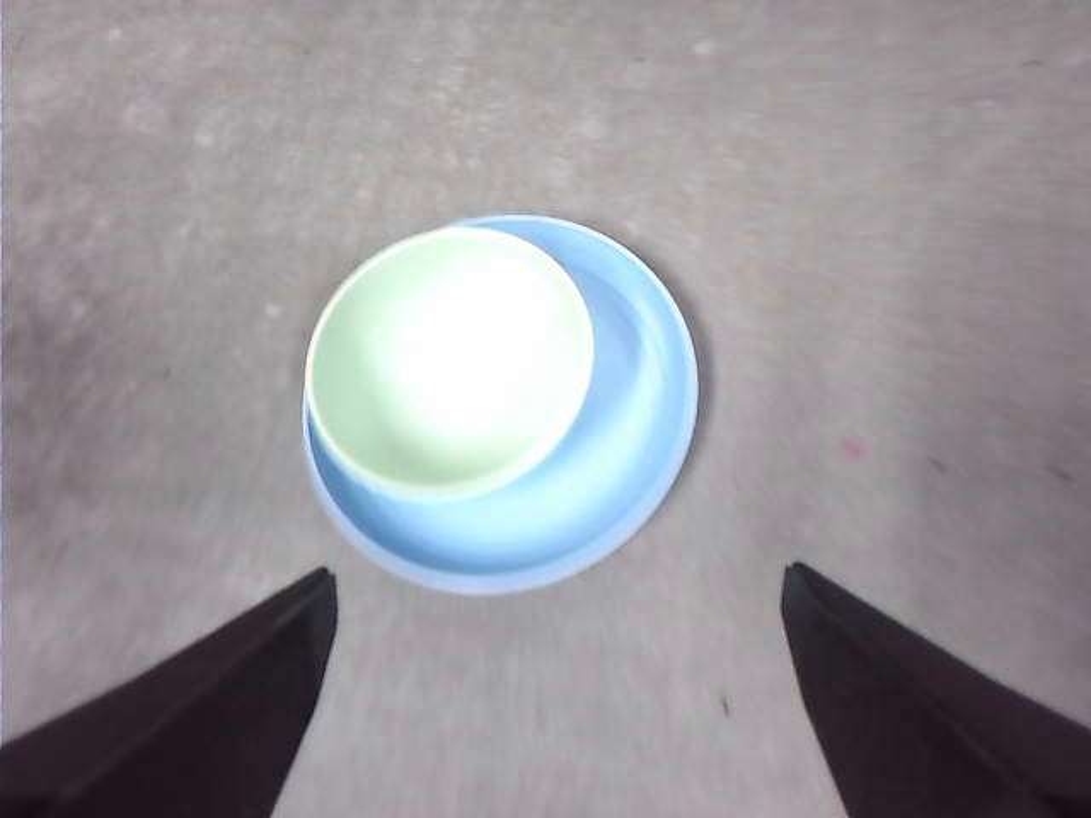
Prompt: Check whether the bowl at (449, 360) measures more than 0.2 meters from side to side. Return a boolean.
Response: False

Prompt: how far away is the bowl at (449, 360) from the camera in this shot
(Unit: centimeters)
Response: 42.4 centimeters.

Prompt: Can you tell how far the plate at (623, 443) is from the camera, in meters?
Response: 0.389 meters.

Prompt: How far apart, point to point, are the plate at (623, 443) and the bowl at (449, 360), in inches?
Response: 4.3 inches.

